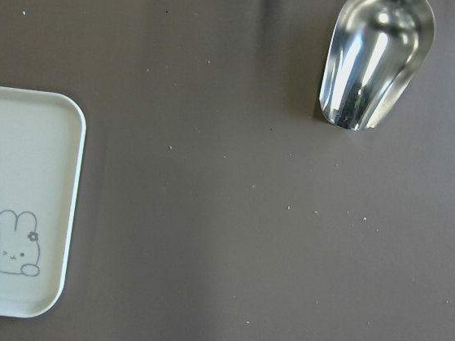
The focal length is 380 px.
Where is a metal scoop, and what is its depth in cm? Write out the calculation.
Location: (382, 36)
Endpoints: (337, 23), (426, 52)
Span in pixels = √((426 - 337)² + (52 - 23)²) = 94 px
Actual span ≈ 9.5 cm
Depth = focal length × actual span / span in pixels = 380 × 9.5 / 94 = 38.4 cm
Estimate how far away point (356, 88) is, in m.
0.380
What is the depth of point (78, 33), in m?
0.396
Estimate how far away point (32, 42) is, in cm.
39.4
